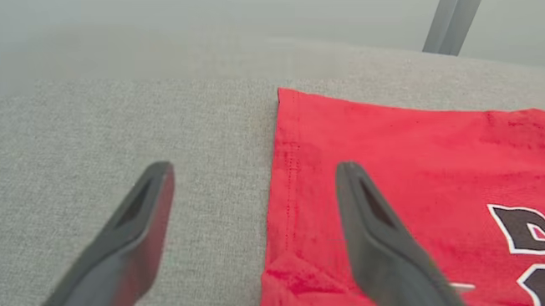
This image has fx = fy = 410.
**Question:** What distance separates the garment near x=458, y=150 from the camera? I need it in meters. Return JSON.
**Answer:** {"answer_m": 0.319}

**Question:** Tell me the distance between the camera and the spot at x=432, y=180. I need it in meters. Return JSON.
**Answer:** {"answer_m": 0.289}

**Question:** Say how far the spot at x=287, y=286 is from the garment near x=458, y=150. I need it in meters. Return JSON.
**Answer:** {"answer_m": 0.190}

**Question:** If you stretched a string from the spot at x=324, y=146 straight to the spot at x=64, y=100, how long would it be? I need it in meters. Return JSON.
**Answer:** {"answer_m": 0.217}

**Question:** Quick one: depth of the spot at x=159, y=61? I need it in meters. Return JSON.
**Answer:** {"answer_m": 0.393}

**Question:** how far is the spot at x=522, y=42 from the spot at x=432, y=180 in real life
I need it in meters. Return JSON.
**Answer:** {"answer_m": 0.676}

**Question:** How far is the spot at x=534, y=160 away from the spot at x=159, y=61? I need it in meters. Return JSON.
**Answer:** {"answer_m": 0.330}

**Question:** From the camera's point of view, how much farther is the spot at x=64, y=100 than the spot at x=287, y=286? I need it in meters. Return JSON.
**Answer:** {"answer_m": 0.128}

